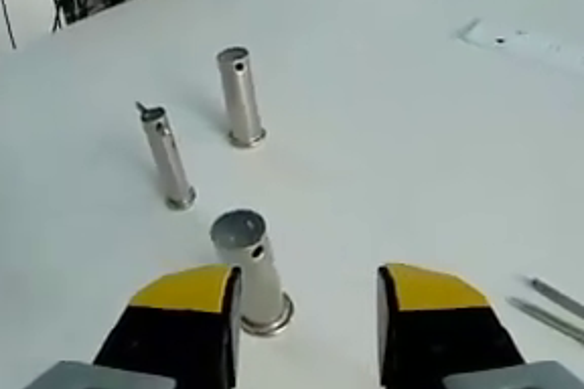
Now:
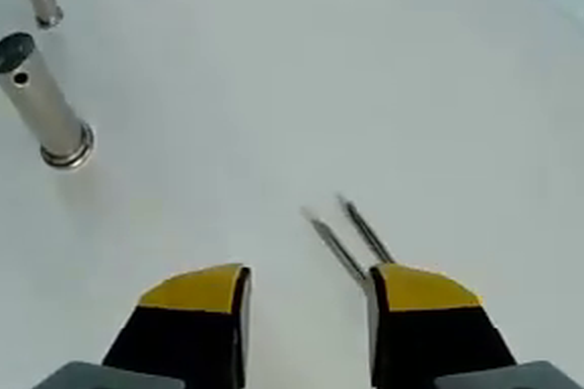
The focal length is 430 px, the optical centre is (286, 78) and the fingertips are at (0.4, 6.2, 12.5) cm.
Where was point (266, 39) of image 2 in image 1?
[400, 179]
